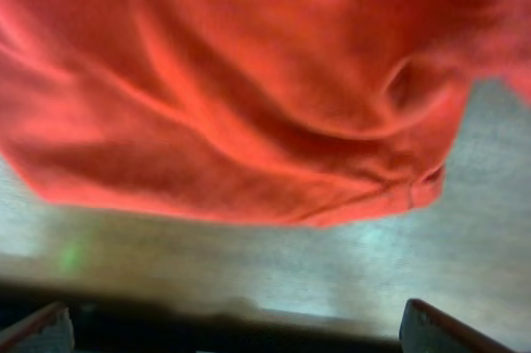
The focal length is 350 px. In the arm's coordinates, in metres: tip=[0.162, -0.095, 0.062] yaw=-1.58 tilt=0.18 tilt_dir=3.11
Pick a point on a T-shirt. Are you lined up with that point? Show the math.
T-shirt: pixel (236, 112)
Spot straight below the gripper: (238, 177)
Offset right in the picture ≈ -0.001 m
Offset up in the picture ≈ 0.030 m
Picture right, in the arm's axes = (cos(yaw), sin(yaw)) = (cos(-1.58), sin(-1.58)) = (-0.009, -1.000)
Picture up, in the arm's axes = (-sin(yaw), cos(yaw)) = (1.000, -0.009)
Move = offset right · picture right + offset up · picture up = -0.001 · (-0.009, -1.000) + 0.030 · (1.000, -0.009) = (0.030, 0.001) m
Goal = tip + move = (0.162, -0.095) + (0.030, 0.001) = (0.192, -0.094) m
Distance to move = √(0.030² + 0.001²) = 0.030 m
Lined up (within 0.02 m)? 0.030 ≥ 0.02, so no
